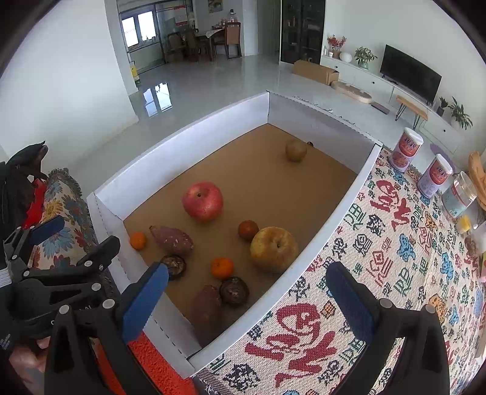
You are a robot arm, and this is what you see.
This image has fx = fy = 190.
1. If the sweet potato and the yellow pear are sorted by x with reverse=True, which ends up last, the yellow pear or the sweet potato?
The sweet potato
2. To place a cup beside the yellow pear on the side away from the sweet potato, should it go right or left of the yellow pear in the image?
Right
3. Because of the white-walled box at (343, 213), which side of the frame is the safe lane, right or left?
Left
